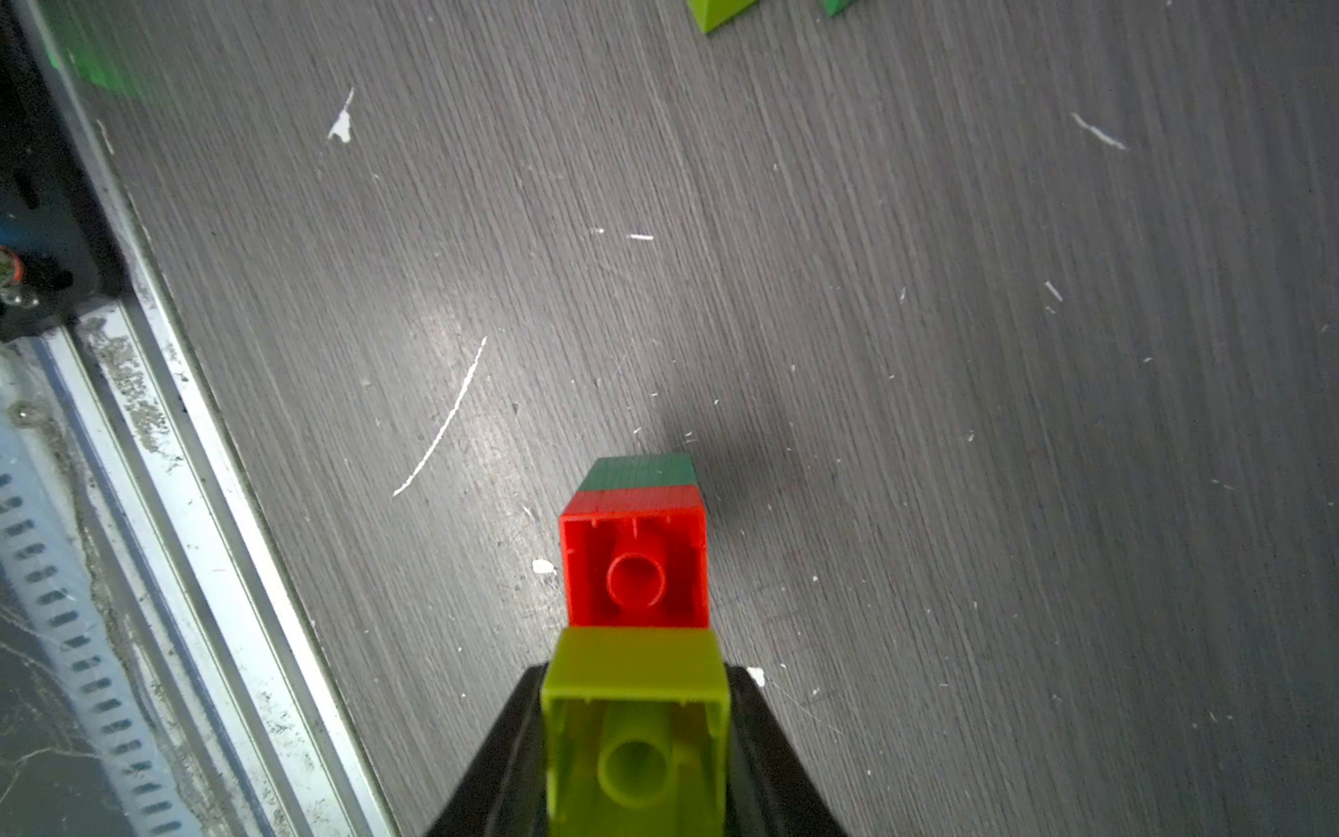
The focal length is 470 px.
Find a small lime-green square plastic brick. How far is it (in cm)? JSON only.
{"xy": [634, 692], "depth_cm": 7.8}
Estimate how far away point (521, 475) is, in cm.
20.5
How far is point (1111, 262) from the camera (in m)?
0.18
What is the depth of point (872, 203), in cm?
18.2
